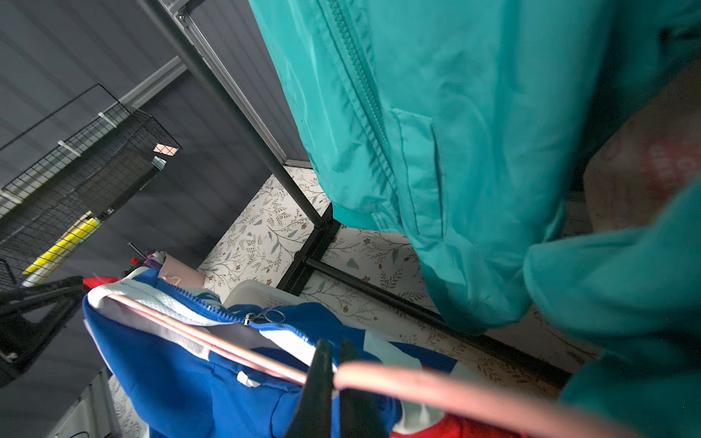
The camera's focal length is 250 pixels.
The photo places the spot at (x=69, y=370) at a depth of 59 cm.
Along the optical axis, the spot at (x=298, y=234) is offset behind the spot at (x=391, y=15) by 52 cm.
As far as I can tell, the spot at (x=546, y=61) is 7 cm from the camera.
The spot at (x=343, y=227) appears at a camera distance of 56 cm.
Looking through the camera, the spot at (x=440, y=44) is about 9 cm away.
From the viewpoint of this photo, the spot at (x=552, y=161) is 8 cm away.
